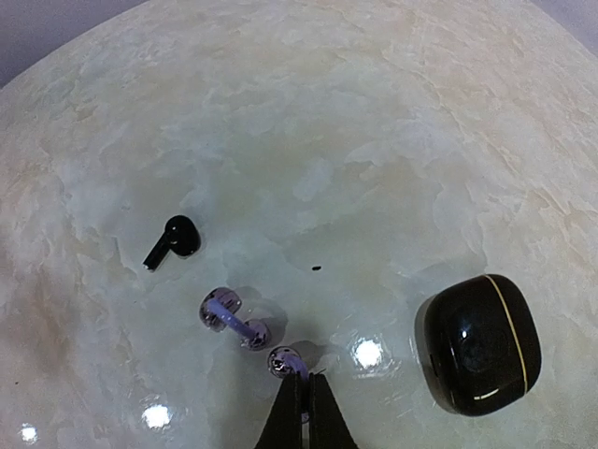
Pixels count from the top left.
Query: Where along the depth axis is the worktop at (374, 140), counting from the camera? Answer in a sentence.
Result: The scene depth at the worktop at (374, 140) is 161 millimeters.
Query: Of the two, the surface at (386, 376) and the surface at (458, 173), which one is farther back? Answer in a sentence.
Result: Ranking the surface at (386, 376) and the surface at (458, 173) by depth, the farther comes out as the surface at (458, 173).
Query: which is deeper the surface at (541, 321) or the surface at (554, 203)
Answer in a sentence.
Result: Depth comparison of the surface at (541, 321) and the surface at (554, 203): the farther is the surface at (554, 203).
Query: how about the surface at (260, 192), is it farther than 300 millimeters from the camera
Result: No
Query: The surface at (50, 119) vs the surface at (268, 181): is the first one nearer the camera?
Result: No
